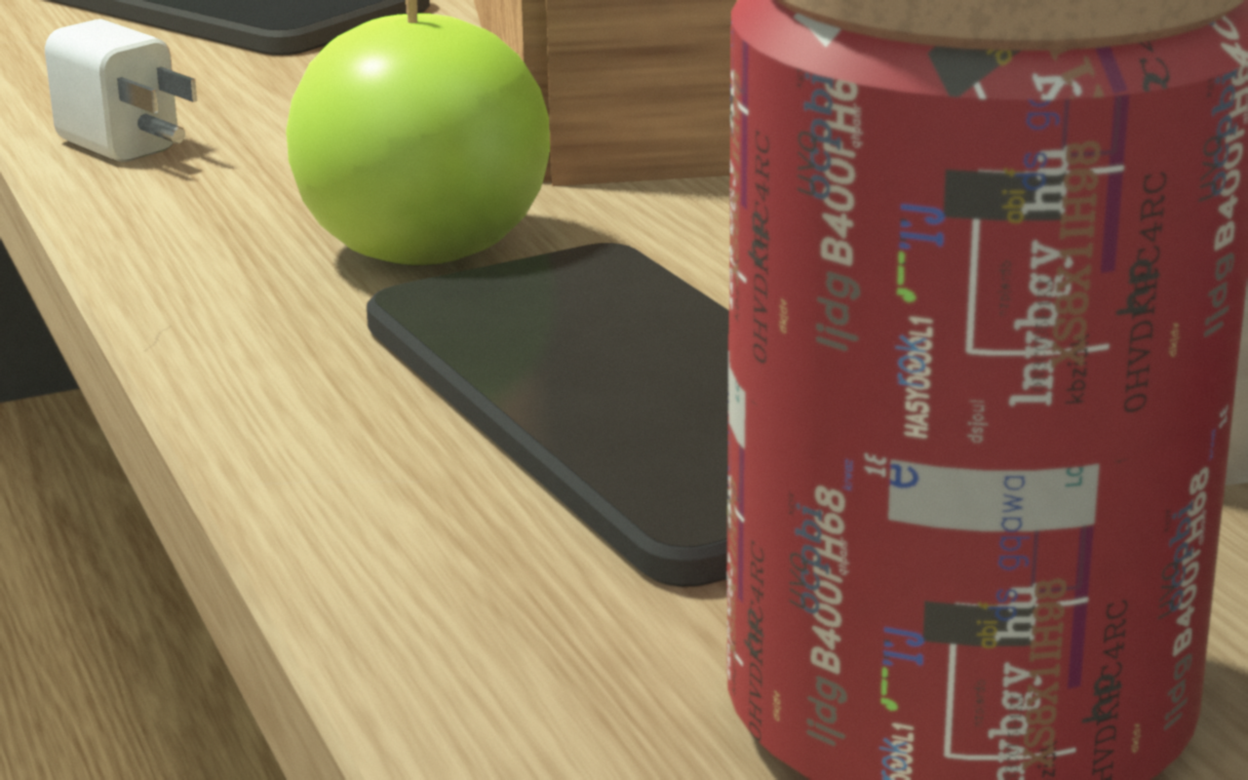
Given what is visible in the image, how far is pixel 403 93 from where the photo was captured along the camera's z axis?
0.53 meters

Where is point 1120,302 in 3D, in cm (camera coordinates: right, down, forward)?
(6.7, -1.2, 31.3)

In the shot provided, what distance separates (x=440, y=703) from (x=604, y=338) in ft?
0.44

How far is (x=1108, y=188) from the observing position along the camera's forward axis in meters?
0.30

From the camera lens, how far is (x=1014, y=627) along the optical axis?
13.05 inches

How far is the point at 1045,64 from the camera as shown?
0.983ft

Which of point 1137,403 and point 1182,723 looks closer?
point 1137,403

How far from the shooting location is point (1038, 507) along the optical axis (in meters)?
0.32

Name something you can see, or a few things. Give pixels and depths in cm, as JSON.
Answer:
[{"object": "phone", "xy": [589, 390], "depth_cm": 47.8}]

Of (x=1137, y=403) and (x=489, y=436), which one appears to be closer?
(x=1137, y=403)

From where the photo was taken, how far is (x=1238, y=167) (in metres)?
0.32

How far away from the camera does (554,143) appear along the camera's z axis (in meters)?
0.61

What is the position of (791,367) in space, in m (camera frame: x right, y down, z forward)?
(0.024, -0.003, 0.331)

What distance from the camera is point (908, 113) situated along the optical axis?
30.3 centimetres

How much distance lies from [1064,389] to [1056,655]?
0.04 metres

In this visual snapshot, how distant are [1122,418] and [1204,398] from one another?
0.66 inches

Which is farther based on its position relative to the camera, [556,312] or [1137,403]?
[556,312]

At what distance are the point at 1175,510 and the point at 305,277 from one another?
0.907 ft
